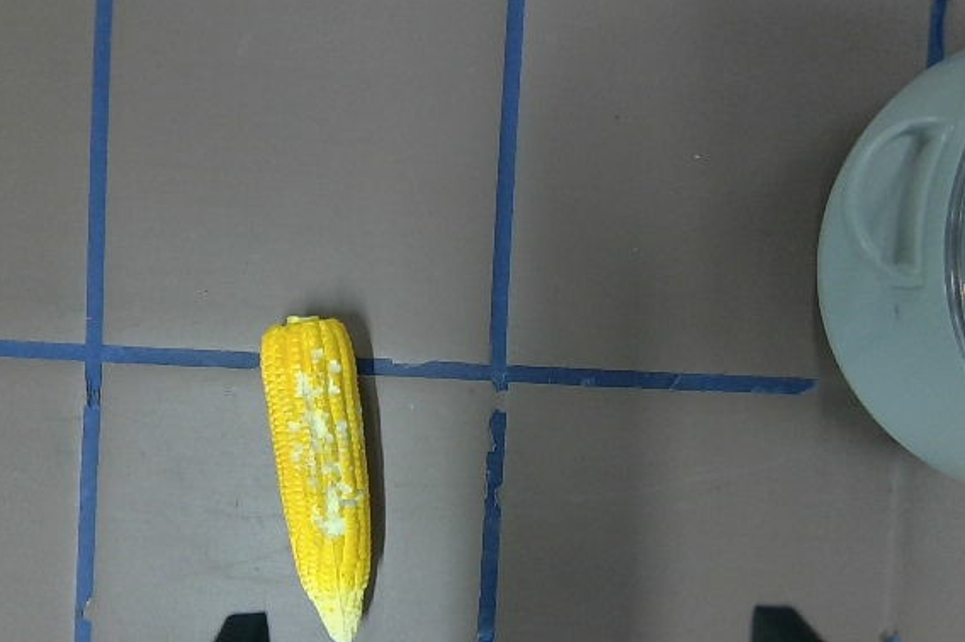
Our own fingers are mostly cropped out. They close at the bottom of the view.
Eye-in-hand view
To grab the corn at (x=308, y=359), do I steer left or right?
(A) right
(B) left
B
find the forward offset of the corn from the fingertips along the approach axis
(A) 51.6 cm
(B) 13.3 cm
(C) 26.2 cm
C
